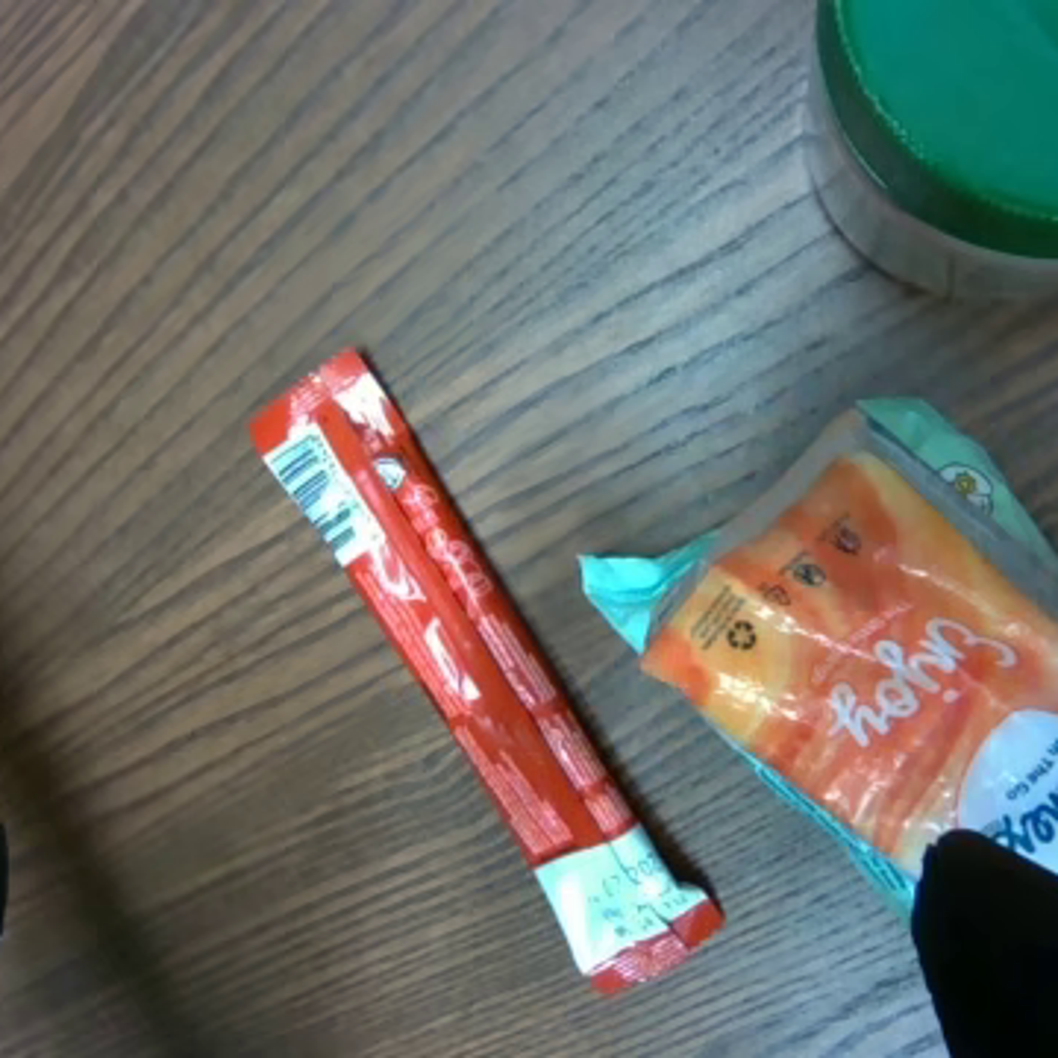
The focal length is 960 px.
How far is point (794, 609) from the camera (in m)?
0.148
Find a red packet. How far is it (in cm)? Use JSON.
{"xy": [333, 436], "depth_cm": 22.0}
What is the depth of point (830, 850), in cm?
20.6
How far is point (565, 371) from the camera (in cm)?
21.0
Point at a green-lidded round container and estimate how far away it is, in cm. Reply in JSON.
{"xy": [1050, 130], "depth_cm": 10.5}
